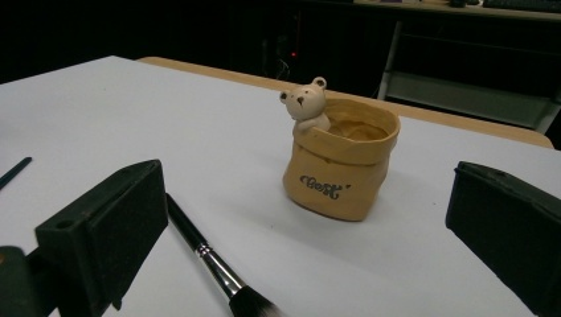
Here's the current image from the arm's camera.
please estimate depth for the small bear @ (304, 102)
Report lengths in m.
About 0.191 m.

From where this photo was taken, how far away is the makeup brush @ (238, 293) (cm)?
About 16.6 cm.

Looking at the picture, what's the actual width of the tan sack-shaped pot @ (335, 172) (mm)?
About 72 mm.

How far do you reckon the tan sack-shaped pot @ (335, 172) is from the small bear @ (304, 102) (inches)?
About 2.1 in.

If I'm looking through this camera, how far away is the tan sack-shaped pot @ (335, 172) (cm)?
About 20.3 cm.

